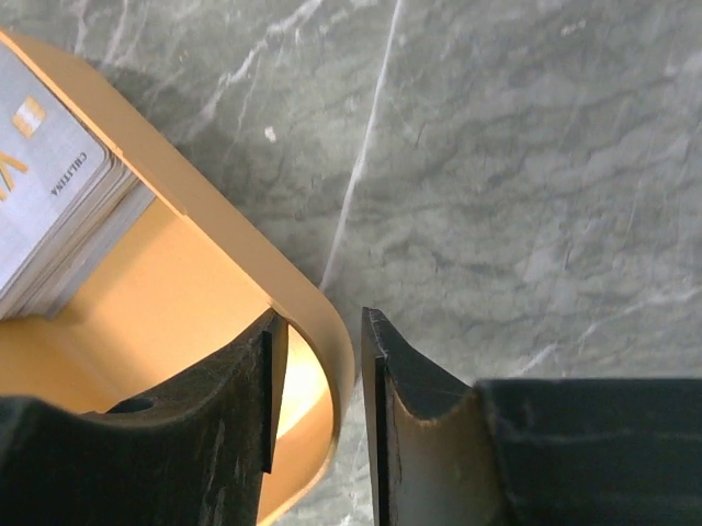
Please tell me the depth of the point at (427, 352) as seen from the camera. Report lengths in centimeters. 17.5 centimeters
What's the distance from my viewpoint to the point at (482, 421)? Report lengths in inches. 1.4 inches
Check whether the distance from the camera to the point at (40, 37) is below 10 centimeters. no
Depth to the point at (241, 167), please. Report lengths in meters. 0.173 meters
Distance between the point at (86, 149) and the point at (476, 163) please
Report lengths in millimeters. 126 millimeters
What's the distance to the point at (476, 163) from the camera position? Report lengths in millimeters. 160 millimeters
